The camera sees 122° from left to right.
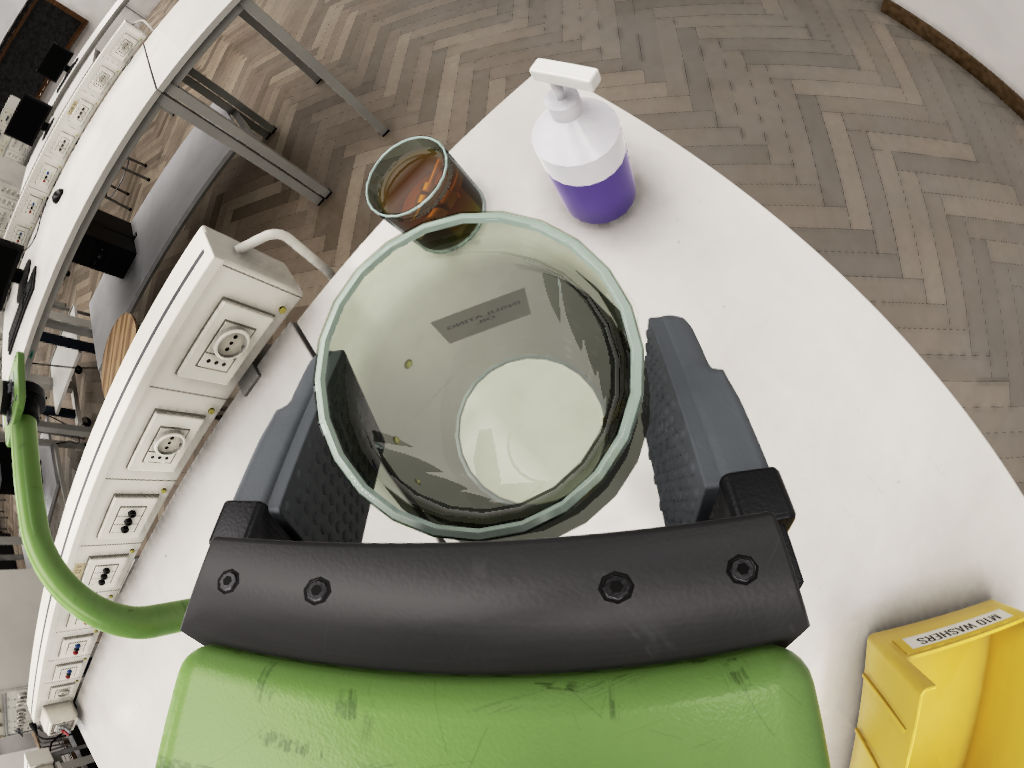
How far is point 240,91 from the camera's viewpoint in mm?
2362

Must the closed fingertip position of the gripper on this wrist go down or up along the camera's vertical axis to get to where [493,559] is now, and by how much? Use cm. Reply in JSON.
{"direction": "down", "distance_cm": 2.4}

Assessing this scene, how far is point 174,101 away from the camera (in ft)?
3.515

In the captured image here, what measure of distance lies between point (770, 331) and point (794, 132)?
1.321m

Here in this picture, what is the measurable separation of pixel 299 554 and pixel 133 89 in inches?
79.38

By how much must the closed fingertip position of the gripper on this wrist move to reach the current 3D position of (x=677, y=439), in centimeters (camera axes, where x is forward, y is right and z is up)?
(-3.6, 3.7, -1.1)

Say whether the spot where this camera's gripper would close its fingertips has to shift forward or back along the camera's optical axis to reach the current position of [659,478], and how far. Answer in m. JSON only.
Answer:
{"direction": "back", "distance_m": 0.018}

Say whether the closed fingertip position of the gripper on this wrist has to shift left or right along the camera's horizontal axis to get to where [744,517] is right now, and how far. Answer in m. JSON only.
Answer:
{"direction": "right", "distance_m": 0.037}

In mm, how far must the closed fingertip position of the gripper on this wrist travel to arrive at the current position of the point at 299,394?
54

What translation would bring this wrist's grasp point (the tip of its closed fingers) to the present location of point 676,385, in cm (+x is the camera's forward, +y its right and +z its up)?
(-3.6, 3.7, 0.1)

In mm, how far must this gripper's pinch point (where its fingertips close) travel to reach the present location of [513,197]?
386

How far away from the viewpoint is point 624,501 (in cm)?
38.6

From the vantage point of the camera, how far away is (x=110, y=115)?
117.1 centimetres

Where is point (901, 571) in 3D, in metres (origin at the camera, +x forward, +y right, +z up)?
(0.289, 0.330, -0.159)

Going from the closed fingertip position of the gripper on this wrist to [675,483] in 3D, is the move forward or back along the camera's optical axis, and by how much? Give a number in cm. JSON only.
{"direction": "back", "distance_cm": 3.3}

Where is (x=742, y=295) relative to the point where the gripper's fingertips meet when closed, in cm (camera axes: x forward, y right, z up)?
(24.4, 20.1, 7.7)

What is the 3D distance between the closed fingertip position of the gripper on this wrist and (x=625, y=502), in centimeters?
29.0

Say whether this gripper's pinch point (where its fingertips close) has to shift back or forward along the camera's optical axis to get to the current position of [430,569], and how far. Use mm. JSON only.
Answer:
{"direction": "back", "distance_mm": 67}

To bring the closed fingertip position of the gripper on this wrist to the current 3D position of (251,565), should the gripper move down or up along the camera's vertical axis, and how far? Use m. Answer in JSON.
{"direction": "down", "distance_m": 0.029}

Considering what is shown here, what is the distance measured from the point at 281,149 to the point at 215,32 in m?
1.070
